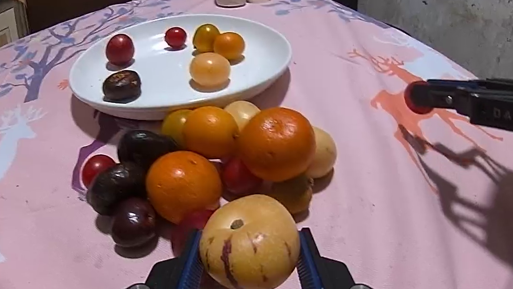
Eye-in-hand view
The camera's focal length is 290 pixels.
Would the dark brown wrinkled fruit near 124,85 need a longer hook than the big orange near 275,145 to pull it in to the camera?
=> Yes
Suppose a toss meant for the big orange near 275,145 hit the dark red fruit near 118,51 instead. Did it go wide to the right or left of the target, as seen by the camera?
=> Left
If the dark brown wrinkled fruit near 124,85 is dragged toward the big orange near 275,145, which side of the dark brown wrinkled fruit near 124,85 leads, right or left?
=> Right
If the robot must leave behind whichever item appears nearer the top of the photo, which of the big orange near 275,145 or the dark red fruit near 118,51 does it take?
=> The big orange
